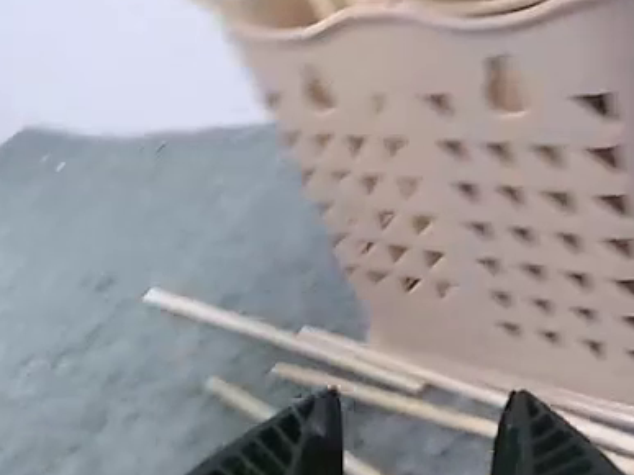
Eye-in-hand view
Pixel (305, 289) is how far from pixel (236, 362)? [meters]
0.049
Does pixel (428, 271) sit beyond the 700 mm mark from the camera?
no
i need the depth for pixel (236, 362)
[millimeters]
344
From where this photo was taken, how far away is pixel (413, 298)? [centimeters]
28.6
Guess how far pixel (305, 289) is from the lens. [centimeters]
36.5
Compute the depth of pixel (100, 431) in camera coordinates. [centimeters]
34.6
